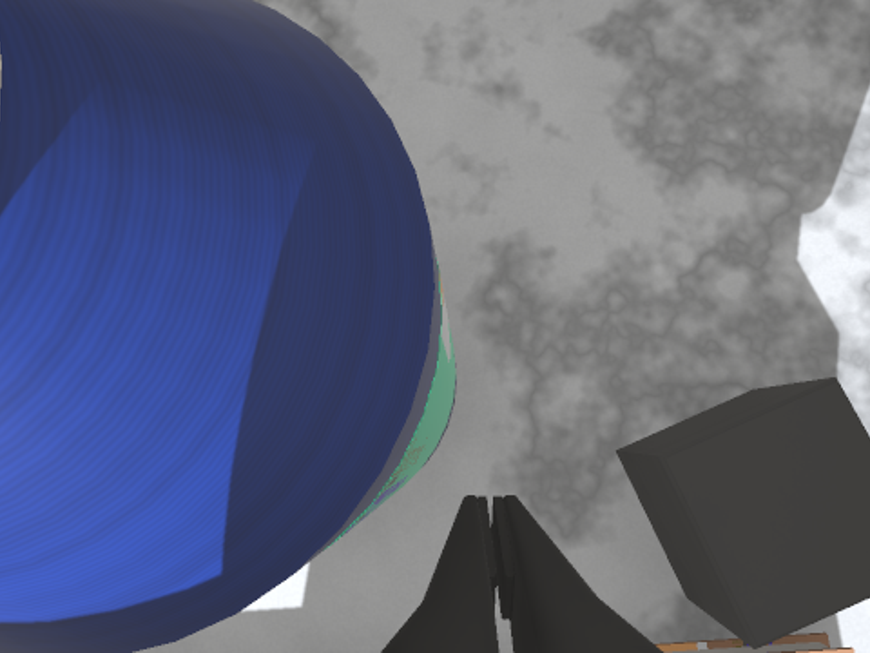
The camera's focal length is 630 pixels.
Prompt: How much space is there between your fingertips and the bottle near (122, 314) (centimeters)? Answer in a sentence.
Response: The separation between the fingertips and the bottle near (122, 314) measures 8.1 centimeters.

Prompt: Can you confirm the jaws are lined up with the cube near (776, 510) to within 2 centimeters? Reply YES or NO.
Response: NO.

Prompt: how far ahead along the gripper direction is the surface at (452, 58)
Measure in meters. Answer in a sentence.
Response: The approach-axis offset between the TCP and the surface at (452, 58) is 0.100 meters.

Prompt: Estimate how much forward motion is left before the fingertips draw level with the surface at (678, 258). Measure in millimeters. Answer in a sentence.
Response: The approach-axis offset between the TCP and the surface at (678, 258) is 65 millimeters.

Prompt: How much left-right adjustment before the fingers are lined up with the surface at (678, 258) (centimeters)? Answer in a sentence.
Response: Seen from the wrist camera, the surface at (678, 258) is offset from the fingertips by 5.2 centimeters right.

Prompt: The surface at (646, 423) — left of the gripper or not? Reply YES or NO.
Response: NO.

